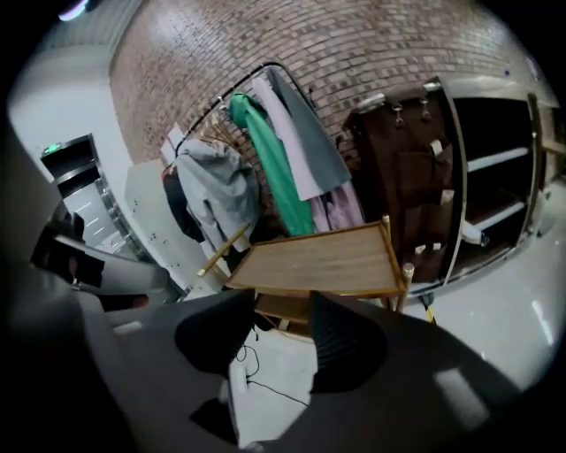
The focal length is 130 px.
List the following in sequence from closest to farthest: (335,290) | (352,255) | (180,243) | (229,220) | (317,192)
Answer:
1. (335,290)
2. (352,255)
3. (317,192)
4. (229,220)
5. (180,243)

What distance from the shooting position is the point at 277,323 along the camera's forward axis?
2.538ft

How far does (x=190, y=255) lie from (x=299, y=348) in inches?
57.74

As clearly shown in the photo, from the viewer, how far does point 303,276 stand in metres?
0.425

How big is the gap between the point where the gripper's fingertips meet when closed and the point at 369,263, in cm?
35.2

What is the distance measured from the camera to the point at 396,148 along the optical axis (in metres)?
0.307

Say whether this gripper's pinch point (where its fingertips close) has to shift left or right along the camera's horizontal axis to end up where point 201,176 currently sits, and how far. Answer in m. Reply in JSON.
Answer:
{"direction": "left", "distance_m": 0.477}

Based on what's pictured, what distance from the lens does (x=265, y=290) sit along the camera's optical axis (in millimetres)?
439

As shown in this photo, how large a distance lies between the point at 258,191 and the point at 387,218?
88.8 centimetres

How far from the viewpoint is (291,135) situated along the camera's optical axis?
0.419m

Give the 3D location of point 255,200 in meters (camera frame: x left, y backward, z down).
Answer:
(0.211, -0.990, -0.190)

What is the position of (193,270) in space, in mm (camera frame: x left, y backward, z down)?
(1089, -1402, 545)

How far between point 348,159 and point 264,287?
2.813 feet

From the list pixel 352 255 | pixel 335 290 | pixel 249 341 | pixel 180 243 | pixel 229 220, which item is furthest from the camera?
pixel 180 243

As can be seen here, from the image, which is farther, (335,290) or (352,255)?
(352,255)

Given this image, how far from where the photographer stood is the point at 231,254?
0.941m

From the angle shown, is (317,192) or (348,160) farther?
(348,160)

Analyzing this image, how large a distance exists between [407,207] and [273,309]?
724 mm

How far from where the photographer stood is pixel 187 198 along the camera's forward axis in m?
0.653

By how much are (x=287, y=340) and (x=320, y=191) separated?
1.029m

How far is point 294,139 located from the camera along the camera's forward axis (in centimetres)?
42.1

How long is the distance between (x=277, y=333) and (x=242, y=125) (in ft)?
4.447

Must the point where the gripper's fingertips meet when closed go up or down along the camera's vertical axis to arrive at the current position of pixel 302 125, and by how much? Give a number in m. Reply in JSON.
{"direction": "up", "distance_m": 0.384}

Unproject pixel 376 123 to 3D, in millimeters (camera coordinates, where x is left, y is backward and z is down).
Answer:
(-289, -303, -316)

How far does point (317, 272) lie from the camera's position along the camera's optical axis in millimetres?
412

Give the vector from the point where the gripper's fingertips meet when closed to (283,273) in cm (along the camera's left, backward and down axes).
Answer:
(-0.9, -37.3, 12.7)

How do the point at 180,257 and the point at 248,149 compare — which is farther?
the point at 180,257
